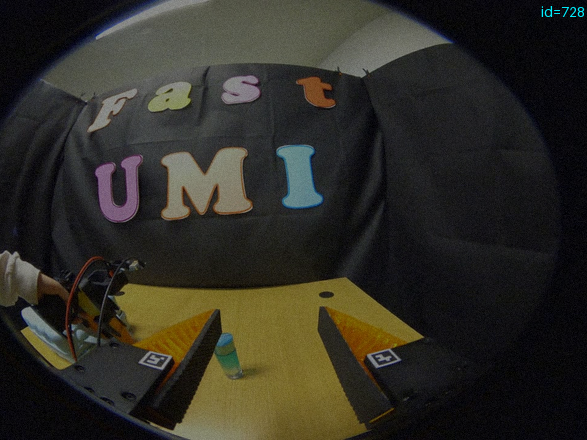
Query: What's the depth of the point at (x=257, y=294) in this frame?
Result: 704 mm
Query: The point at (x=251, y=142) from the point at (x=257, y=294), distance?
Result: 730 mm
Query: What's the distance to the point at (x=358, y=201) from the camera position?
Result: 878 mm
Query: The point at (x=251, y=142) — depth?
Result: 788 mm
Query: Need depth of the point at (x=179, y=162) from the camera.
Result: 689 mm
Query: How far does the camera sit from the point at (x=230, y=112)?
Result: 783 mm
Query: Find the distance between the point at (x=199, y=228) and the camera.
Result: 702 mm
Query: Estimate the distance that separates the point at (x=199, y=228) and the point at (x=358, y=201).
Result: 705 mm
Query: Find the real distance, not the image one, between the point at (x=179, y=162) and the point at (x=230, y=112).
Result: 377 mm
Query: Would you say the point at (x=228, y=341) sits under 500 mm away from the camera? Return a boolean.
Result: true
